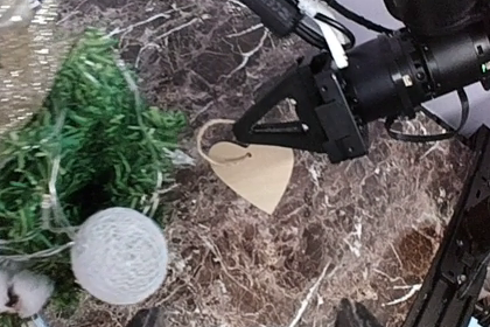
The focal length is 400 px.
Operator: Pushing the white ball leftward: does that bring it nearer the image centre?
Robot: No.
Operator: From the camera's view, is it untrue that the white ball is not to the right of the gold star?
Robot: Yes.
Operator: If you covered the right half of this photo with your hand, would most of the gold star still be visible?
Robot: Yes.
